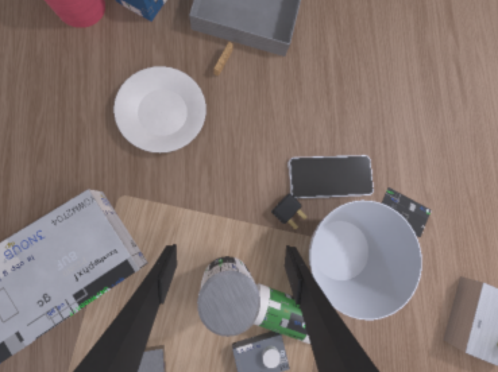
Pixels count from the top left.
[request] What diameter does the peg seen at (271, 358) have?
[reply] Around 25 millimetres.
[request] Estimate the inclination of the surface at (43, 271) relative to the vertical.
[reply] Around 90°.
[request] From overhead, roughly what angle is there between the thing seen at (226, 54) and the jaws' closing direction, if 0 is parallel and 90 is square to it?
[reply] Around 65°.
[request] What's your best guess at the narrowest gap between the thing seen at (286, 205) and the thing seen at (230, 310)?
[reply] Around 88 millimetres.
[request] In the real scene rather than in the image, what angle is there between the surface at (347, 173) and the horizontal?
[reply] Around 0°.
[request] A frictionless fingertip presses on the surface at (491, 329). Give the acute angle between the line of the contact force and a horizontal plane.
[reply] Around 90°.
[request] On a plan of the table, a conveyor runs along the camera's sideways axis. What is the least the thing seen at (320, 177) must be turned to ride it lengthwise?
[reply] Around 3°.
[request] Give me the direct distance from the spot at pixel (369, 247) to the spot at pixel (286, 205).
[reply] Around 156 millimetres.
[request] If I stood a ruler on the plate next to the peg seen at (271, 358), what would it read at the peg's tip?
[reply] Around 10 millimetres.
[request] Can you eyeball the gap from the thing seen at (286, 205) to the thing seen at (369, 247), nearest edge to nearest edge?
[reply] Around 24 millimetres.
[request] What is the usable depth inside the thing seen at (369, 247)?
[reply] Around 77 millimetres.
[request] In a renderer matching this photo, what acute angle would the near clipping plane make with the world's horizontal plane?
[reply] Around 9°.
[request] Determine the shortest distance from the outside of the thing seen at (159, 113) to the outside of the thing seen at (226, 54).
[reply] Around 38 millimetres.
